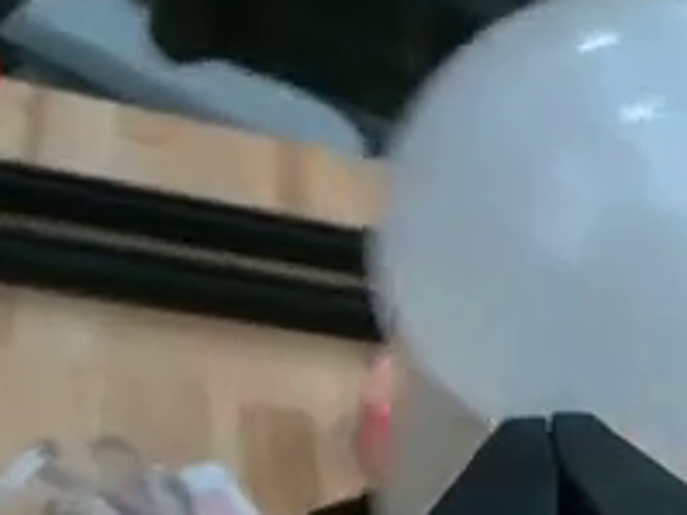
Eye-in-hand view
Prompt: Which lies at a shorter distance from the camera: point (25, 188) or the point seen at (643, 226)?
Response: In the comparison between point (25, 188) and the point seen at (643, 226), the closer to the camera is the point seen at (643, 226).

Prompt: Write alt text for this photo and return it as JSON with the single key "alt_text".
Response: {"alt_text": "Blurry close-up of a shiny, rounded white object beside a black strip on a light wooden surface, with a dark gripper tip at the bottom edge."}

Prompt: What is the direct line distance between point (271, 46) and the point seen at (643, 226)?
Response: Between point (271, 46) and the point seen at (643, 226), the distance is 7.4 centimetres.

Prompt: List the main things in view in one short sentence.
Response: In view are a large rounded white object, a black strip with a lighter line along it, a wooden surface, a dark gripper tip, and some blurry pale and pink items.

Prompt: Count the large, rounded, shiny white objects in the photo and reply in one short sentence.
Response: There is one large, rounded, shiny white object.

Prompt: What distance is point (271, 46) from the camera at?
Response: The estimated depth of point (271, 46) from the camera is 18.5 centimetres.

